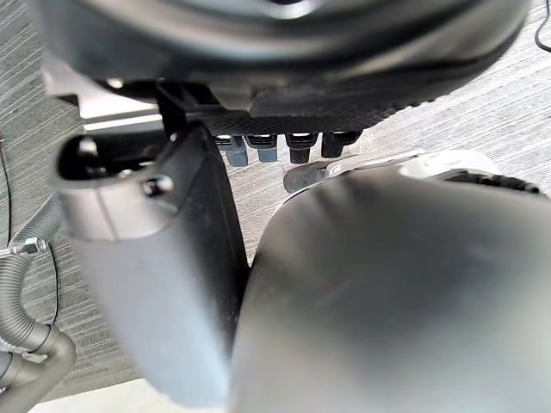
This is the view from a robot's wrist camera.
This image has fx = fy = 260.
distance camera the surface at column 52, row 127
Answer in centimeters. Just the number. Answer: 71.4
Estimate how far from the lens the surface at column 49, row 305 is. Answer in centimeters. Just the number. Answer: 80.9
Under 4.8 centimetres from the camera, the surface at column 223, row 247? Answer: Nope.
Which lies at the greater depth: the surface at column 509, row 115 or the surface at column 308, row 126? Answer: surface at column 509, row 115
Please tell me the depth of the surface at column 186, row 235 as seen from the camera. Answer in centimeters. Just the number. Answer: 5.1
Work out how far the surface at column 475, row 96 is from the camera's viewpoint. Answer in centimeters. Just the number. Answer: 56.7
